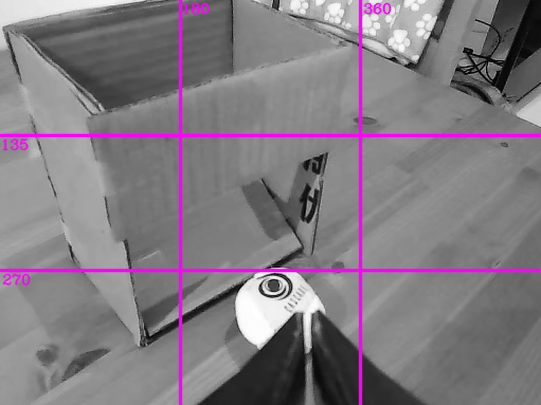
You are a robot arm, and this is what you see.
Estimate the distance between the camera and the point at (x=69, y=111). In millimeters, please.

229 millimetres

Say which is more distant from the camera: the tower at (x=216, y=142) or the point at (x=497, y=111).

the point at (x=497, y=111)

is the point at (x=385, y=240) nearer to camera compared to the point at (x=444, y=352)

no

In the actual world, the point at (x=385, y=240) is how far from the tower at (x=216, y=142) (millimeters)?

204 millimetres

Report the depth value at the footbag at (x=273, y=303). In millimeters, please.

284 millimetres

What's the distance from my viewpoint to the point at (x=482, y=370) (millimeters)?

311 millimetres

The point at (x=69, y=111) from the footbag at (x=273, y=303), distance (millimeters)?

151 millimetres

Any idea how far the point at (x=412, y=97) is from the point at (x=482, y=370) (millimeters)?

374 millimetres

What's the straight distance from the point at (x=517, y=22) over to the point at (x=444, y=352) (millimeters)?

1329 millimetres

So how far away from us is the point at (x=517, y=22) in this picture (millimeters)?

1350 millimetres

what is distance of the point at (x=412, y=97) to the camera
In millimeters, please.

594 millimetres

